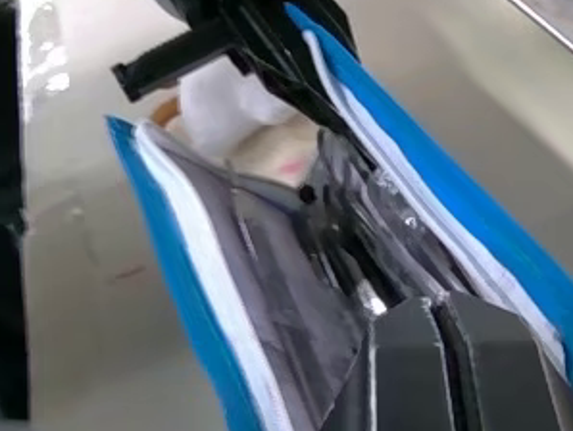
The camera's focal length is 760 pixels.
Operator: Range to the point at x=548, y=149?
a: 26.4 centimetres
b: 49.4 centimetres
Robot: a: 26.4 centimetres
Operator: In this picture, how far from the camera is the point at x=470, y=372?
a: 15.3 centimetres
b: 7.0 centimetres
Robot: b: 7.0 centimetres
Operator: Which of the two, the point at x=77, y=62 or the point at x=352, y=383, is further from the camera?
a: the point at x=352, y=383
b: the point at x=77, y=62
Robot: b: the point at x=77, y=62
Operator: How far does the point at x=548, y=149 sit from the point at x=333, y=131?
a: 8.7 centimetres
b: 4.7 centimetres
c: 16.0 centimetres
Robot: a: 8.7 centimetres
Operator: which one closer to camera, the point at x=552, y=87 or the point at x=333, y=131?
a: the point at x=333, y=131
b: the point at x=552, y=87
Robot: a: the point at x=333, y=131
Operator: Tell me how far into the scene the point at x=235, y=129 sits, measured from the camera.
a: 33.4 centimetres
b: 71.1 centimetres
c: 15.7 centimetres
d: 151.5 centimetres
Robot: a: 33.4 centimetres
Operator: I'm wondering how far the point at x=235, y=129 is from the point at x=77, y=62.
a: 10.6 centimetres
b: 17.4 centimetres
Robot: b: 17.4 centimetres
